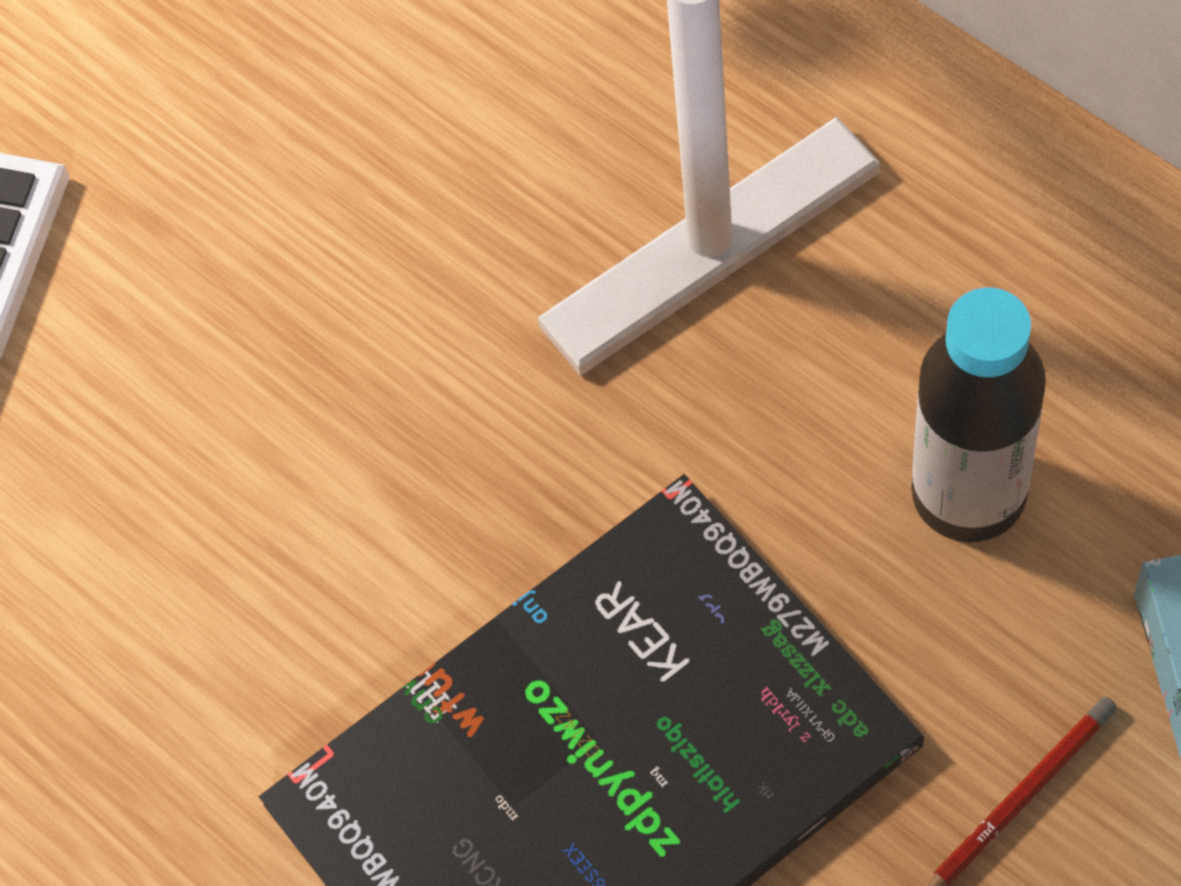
Prompt: What's the spatial distance between the bottle at x=977, y=418 and the spot at x=379, y=125, in mm? No need to be exact.
Response: 339 mm

Prompt: Answer this for the image: the bottle at x=977, y=418 closer to the camera than the spot at x=379, y=125? Yes or no?
Response: yes

Prompt: Give me the direct distance from the spot at x=590, y=577 to the spot at x=553, y=313. I need it in mm. No need to be exact.
Response: 122 mm

Prompt: At what distance from the camera does the spot at x=912, y=147 appear, in mm? No need to be exact.
Response: 1197 mm

Prompt: Using depth, how far is the spot at x=871, y=439 from the spot at x=758, y=665, in mm? No need to be exact.
Response: 115 mm

Prompt: how far away is the spot at x=912, y=147 from the spot at x=1036, y=783
I need it in mm. No need to be exact.
Response: 295 mm

Prompt: Is the spot at x=590, y=577 less than 500 mm from the camera? Yes or no?
Response: no

